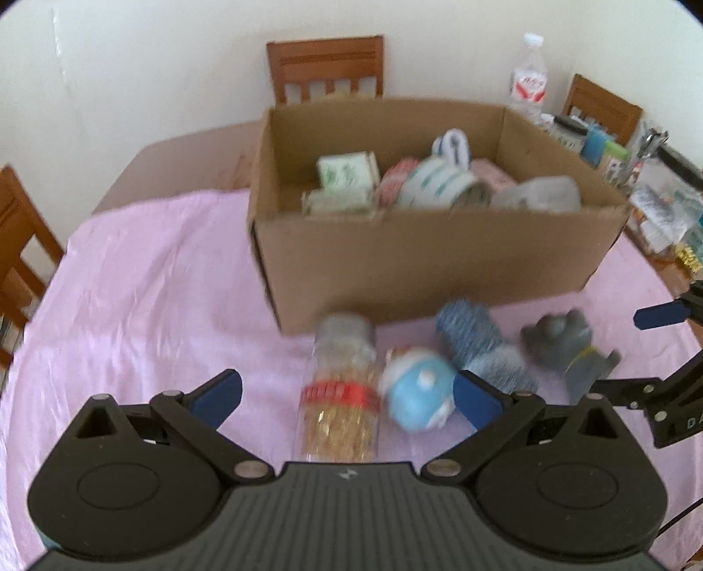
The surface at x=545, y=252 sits 200 millimeters from the camera.
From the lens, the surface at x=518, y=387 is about 160 millimeters away.
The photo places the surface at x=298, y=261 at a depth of 178 millimeters.
